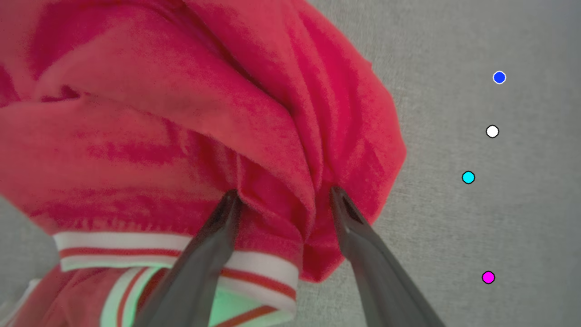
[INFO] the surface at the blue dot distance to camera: 203 mm
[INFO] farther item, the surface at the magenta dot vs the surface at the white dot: The surface at the white dot
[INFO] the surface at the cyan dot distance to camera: 175 mm
